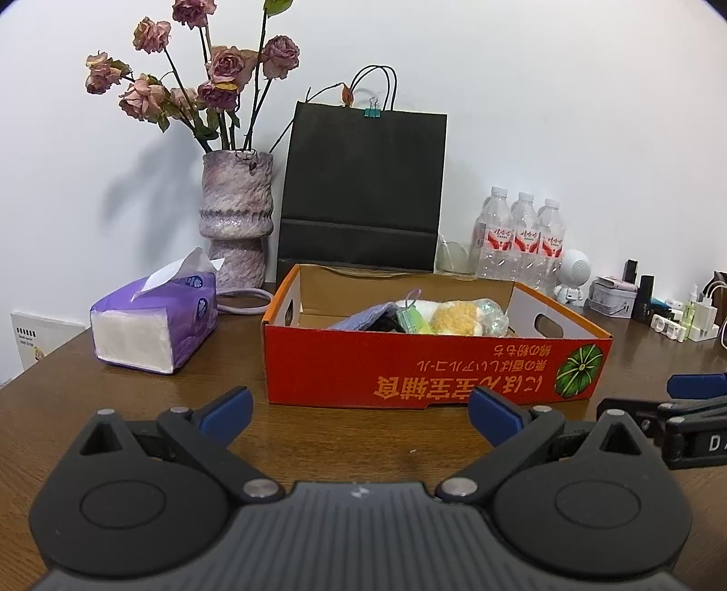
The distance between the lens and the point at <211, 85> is 36 cm.
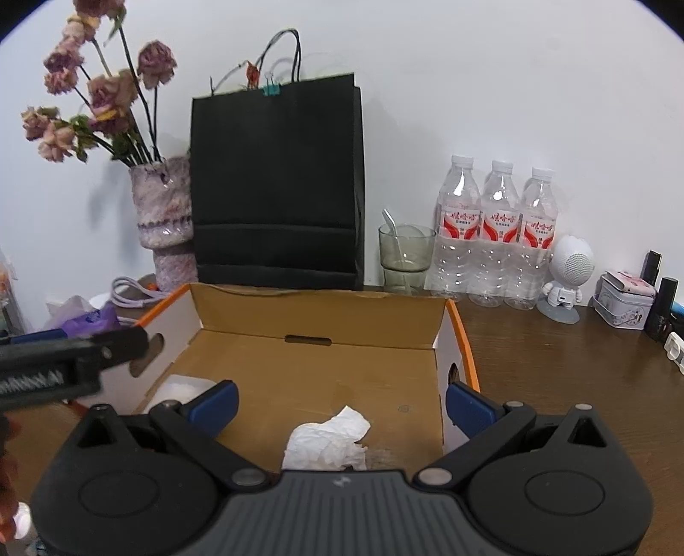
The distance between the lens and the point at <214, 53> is 39 cm.
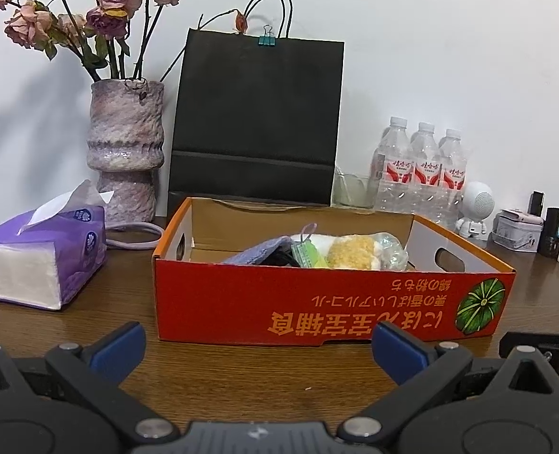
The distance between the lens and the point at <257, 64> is 51 cm.
